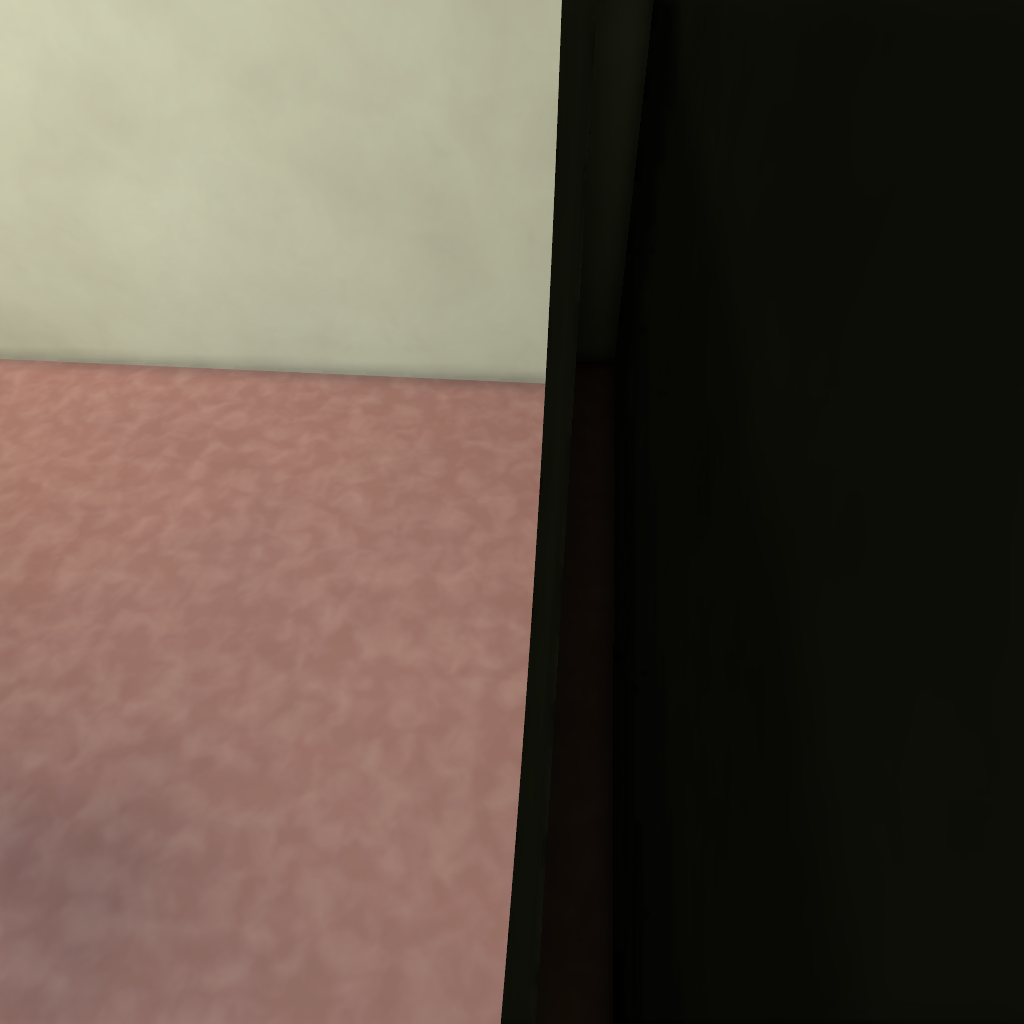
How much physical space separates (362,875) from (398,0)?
1141 millimetres

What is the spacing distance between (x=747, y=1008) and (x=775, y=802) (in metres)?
0.088

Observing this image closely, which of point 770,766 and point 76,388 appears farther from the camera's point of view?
point 76,388

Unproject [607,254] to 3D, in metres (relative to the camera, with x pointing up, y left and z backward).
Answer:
(0.475, -0.176, -1.297)

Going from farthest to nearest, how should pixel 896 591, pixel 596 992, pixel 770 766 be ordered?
pixel 596 992, pixel 770 766, pixel 896 591

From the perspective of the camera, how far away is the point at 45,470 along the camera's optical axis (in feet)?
4.258

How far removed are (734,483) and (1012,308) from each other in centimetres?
21.1

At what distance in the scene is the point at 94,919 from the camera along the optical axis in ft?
2.659

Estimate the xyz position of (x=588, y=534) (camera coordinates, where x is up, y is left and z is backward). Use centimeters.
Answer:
(-3.8, -12.8, -117.2)

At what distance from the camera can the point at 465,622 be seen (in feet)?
3.490

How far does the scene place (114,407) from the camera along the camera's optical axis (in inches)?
55.61

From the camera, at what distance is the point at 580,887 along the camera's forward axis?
82.2cm

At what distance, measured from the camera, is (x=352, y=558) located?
1149mm

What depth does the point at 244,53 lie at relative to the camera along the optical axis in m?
1.031

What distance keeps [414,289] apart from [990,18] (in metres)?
1.231

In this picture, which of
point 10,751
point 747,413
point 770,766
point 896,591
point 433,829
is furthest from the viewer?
point 10,751

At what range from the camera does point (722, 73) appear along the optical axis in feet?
1.423

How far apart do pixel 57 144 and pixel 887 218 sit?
1.397 metres

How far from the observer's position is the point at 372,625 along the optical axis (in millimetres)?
1064

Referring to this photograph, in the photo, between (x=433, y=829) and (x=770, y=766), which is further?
(x=433, y=829)

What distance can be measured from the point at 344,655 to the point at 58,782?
15.39 inches

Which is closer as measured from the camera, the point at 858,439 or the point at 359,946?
the point at 858,439

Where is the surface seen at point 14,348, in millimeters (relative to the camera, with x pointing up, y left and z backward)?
(349, 1063, -1502)
